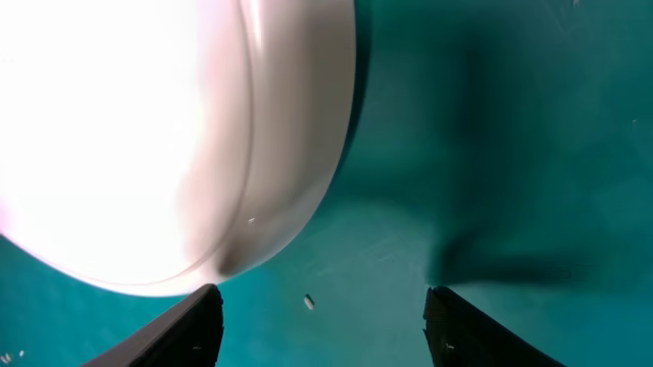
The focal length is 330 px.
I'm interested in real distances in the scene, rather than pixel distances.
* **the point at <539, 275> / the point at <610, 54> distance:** 6 cm.
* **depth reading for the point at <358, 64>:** 9 cm.
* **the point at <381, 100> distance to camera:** 9 cm.
